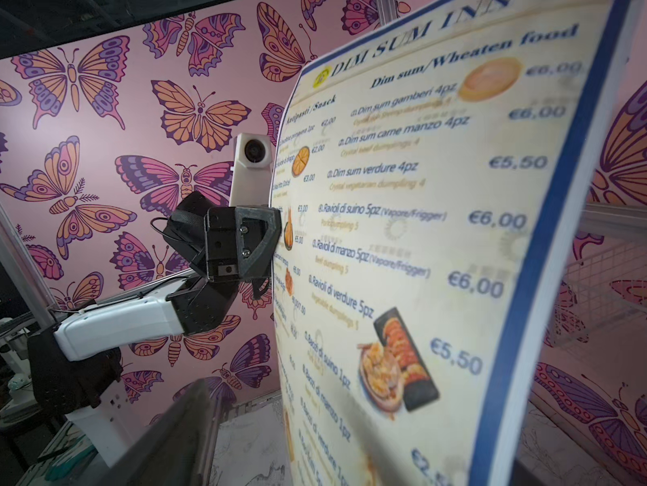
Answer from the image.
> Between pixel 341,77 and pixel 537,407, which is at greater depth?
Pixel 537,407
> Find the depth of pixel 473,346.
6.7 centimeters
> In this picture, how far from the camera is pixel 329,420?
13.6 centimeters
